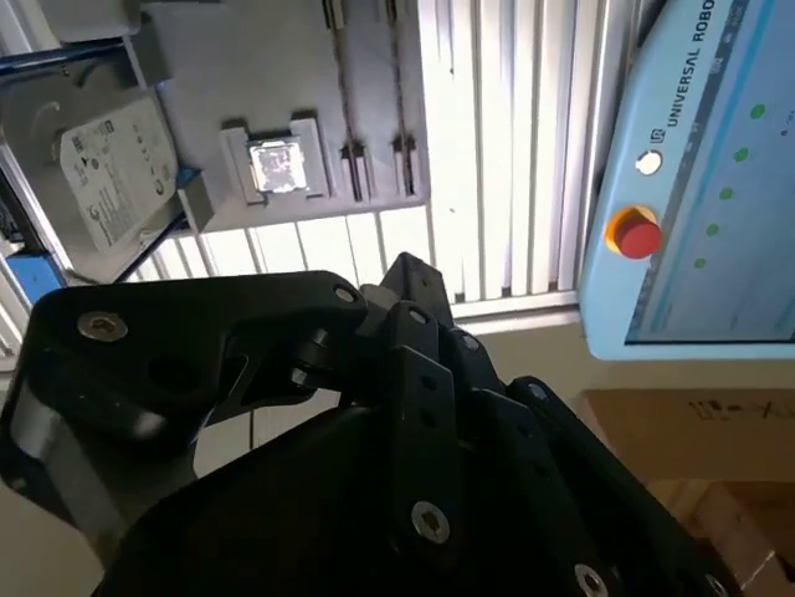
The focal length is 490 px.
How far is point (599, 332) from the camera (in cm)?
40.3
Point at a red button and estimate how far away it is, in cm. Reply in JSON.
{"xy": [639, 236], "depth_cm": 33.5}
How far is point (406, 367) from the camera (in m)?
0.093
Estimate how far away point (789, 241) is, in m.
0.370
